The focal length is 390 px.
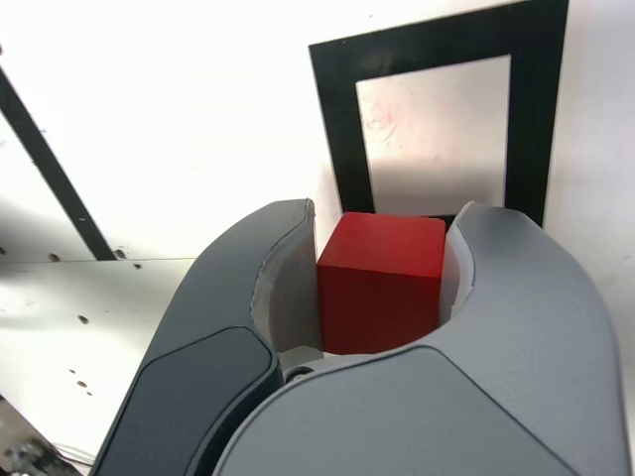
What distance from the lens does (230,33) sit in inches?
6.71

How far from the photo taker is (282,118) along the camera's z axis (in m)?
0.187

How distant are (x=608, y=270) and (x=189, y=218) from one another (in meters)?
0.229

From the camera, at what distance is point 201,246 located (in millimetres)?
248

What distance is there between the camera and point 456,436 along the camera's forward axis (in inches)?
2.04

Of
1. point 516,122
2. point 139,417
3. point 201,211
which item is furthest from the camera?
point 201,211

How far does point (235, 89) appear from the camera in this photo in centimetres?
18.4

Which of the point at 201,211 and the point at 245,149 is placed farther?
the point at 201,211

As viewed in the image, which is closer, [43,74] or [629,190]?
[629,190]

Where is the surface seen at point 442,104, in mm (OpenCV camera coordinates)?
(55, -58, 166)

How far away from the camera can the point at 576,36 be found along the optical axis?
0.142 metres

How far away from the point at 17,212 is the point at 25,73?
11.1 centimetres

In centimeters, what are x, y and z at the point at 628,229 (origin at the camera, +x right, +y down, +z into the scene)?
(14.5, -0.4, 17.7)

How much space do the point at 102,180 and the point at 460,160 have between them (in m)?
0.206

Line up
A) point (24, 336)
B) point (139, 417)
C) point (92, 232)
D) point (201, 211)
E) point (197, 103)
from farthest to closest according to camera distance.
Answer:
point (24, 336) → point (92, 232) → point (201, 211) → point (197, 103) → point (139, 417)

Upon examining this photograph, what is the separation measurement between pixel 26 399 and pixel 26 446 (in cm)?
289.4

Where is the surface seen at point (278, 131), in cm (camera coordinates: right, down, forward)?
(-1.8, -5.3, 19.1)

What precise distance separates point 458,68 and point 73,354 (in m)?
0.404

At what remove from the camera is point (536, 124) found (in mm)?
162

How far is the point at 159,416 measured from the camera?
0.208 ft

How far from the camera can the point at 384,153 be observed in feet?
0.605

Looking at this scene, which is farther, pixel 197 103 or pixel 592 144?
pixel 197 103

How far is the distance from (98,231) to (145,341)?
4.40 inches
